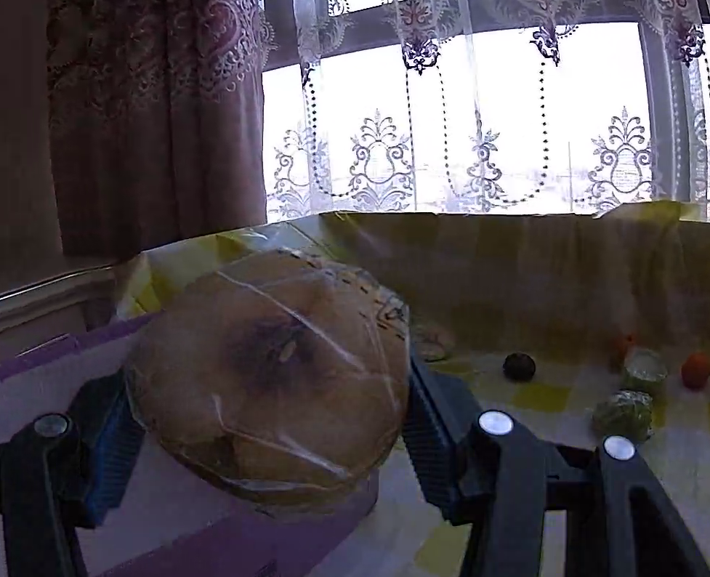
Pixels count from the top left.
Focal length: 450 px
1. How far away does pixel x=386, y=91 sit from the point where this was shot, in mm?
Looks like 653 millimeters.
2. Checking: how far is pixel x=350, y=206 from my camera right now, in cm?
Pixel x=350, y=206 sits about 72.2 centimeters away.
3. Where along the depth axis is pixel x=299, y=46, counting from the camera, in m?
About 0.685 meters.
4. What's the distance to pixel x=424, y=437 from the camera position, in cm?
About 9.1 centimeters.
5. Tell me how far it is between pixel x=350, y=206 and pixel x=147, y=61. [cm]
I'd say 39.4 centimeters.
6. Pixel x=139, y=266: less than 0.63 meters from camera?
Yes.
